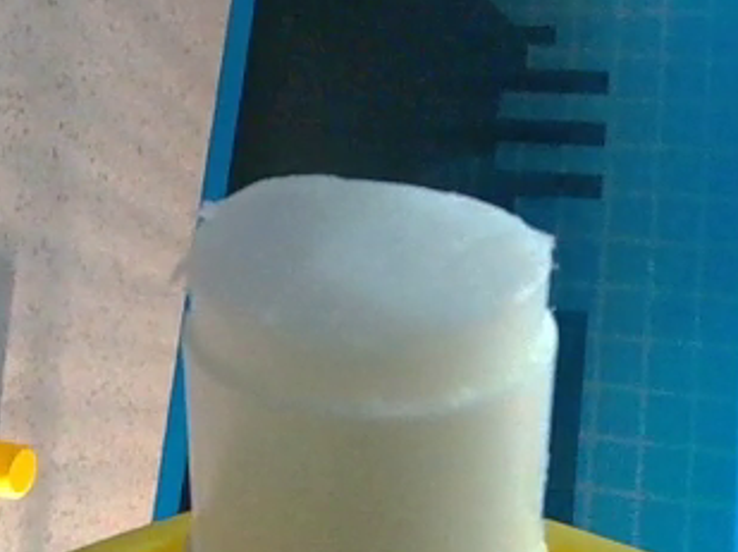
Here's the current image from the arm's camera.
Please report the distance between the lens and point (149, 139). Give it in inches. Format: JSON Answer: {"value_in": 24.1}
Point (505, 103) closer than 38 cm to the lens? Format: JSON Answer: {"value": false}
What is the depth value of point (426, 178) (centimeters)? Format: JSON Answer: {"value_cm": 75.9}
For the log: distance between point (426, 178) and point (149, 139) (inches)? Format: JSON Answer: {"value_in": 9.6}
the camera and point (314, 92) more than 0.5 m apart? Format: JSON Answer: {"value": true}
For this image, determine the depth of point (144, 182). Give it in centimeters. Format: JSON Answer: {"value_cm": 61.4}
